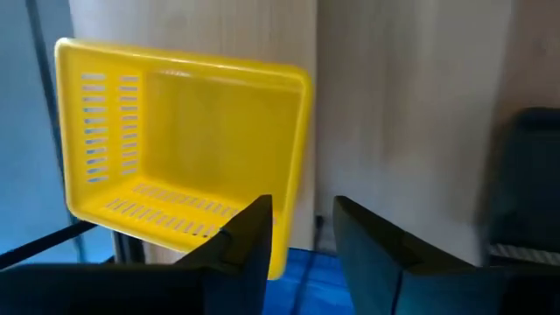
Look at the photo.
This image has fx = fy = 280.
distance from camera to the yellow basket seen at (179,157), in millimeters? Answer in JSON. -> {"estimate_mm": 227}
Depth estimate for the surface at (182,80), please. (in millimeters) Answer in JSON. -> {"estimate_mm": 212}
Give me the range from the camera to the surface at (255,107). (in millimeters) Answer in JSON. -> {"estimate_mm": 202}
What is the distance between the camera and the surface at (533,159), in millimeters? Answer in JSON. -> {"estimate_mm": 196}
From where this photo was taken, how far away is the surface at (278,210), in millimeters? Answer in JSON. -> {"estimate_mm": 213}
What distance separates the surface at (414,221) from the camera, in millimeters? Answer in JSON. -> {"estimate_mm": 231}
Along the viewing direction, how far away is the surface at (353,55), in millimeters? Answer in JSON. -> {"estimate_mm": 215}
